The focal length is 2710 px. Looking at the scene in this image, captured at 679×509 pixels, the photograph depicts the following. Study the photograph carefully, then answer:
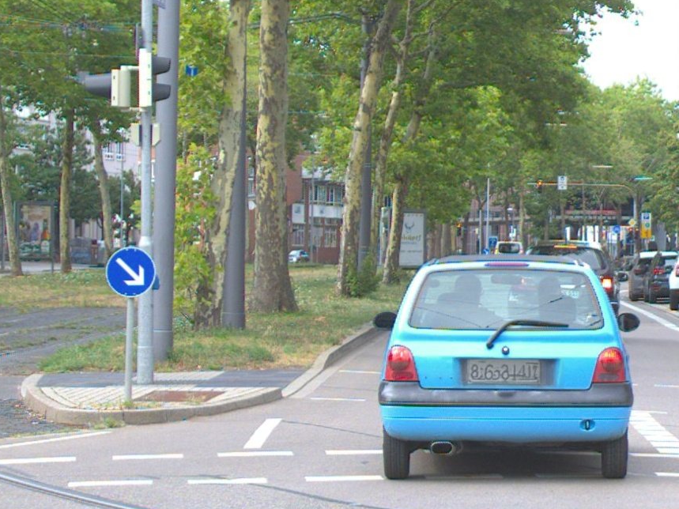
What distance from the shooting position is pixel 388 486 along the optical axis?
17055mm

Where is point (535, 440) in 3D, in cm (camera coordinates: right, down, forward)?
(117, 110, 1609)

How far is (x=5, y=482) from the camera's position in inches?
708

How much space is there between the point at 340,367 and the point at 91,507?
47.8 ft

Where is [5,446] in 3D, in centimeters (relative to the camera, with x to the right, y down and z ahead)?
(-252, 143, 2053)

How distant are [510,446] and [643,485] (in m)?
0.89

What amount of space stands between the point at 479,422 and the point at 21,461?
4.33 meters

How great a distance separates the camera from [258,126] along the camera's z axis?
112 ft

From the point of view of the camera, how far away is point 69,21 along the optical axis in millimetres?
78311

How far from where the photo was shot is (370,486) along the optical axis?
17.1 metres

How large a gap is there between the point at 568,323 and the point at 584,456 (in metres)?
1.17

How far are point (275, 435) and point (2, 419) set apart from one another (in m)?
3.35

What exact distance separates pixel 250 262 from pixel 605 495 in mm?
18165

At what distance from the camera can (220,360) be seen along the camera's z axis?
30933mm

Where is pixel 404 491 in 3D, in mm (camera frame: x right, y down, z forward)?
(399, 1447, 16665)

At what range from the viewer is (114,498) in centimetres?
1672

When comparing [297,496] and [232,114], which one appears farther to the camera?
[232,114]

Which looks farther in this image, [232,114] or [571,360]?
[232,114]

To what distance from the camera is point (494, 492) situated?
16.6m

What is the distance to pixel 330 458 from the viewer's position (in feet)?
61.8
